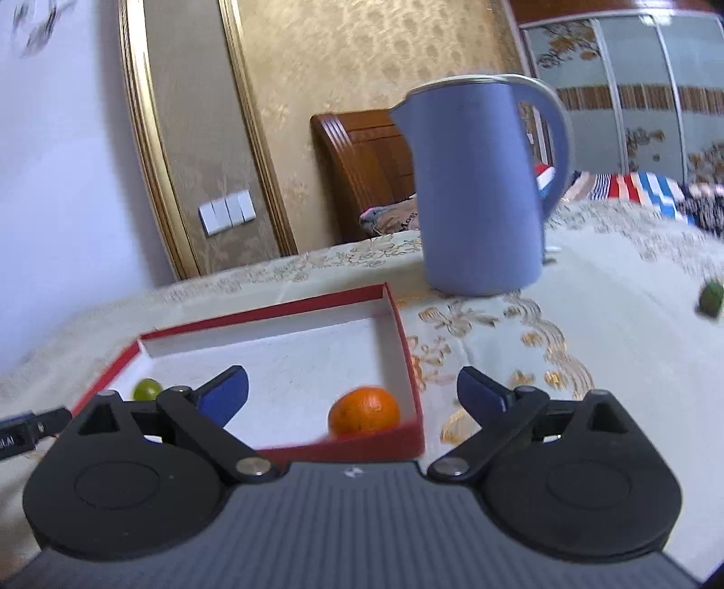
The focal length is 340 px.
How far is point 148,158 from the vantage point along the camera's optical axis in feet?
2.642

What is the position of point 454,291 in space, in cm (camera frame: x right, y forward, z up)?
(11.3, 36.5, -0.4)

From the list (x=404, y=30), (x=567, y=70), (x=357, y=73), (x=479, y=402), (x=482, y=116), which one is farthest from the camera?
(x=567, y=70)

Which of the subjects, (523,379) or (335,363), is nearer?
(523,379)

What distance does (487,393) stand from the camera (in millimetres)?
101

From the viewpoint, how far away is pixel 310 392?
0.265 metres

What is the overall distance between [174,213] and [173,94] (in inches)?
15.41

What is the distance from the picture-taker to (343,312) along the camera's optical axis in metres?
0.352

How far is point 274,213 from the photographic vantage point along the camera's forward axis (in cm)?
111.1

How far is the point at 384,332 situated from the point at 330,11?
1523mm

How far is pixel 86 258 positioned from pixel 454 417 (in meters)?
1.088

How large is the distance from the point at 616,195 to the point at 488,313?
167.6 cm

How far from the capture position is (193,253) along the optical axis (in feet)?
3.135

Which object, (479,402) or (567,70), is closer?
(479,402)

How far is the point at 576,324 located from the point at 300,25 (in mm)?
1448

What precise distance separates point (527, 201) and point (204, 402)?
351 millimetres

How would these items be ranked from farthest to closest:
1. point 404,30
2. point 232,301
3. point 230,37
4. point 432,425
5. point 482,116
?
point 404,30
point 230,37
point 232,301
point 482,116
point 432,425

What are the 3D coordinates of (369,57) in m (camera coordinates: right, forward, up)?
(0.077, 1.310, 1.073)

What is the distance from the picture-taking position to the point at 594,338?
22.9 cm

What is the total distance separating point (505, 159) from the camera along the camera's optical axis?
0.998 ft

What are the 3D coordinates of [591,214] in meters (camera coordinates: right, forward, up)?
(0.441, 0.502, 0.135)

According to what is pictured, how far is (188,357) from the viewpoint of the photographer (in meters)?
0.361

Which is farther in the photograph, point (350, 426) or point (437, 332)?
point (437, 332)
